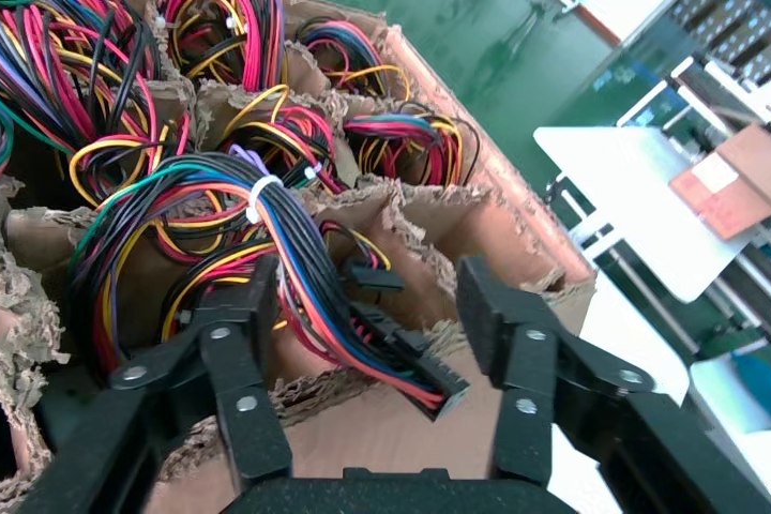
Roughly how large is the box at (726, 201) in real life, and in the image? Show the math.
Actual span ≈ 23.6 cm
Endpoints: (692, 167), (751, 226)
Apparent span = √((751 - 692)² + (226 - 167)²) = 83 px
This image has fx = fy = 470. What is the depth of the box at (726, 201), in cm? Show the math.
Depth = focal length × actual span / apparent span = 470 × 23.6 / 83 = 133.6 cm
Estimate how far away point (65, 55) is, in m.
0.152
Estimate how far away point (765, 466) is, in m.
1.296
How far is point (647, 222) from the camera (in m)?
1.208
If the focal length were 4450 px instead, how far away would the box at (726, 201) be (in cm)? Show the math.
Depth = focal length × actual span / apparent span = 4450 × 23.6 / 83 = 1265.3 cm
